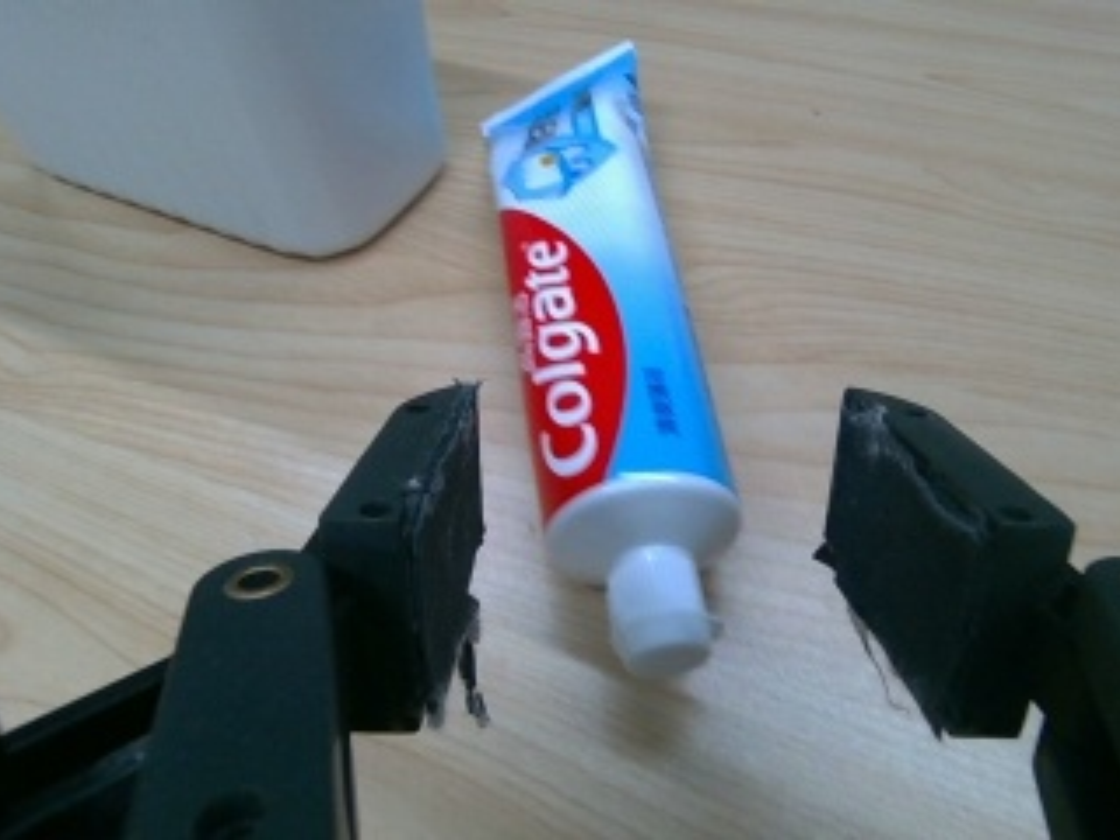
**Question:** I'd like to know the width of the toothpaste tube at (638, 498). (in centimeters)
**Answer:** 3.7 centimeters

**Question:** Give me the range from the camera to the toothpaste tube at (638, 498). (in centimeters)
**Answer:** 13.1 centimeters

